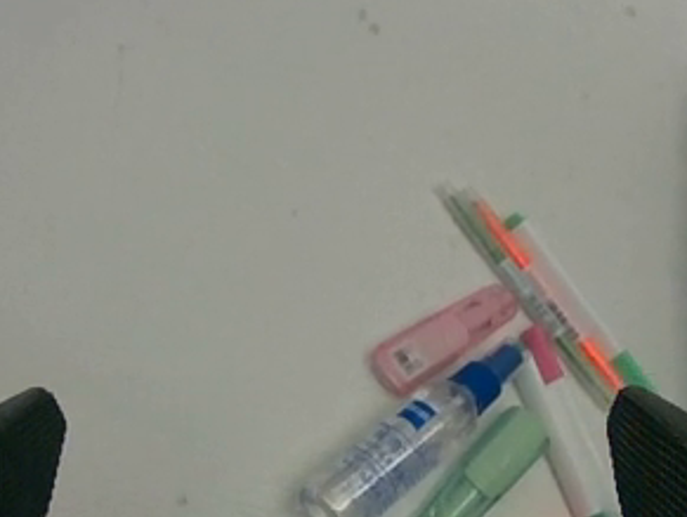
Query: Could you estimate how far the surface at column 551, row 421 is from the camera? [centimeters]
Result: around 44.9 cm
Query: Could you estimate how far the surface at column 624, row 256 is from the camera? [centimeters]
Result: around 51.0 cm
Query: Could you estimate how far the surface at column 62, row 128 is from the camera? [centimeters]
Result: around 45.4 cm
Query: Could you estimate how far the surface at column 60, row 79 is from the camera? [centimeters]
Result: around 46.6 cm
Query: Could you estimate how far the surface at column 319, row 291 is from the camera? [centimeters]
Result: around 45.2 cm
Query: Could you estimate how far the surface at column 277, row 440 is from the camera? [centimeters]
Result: around 41.5 cm
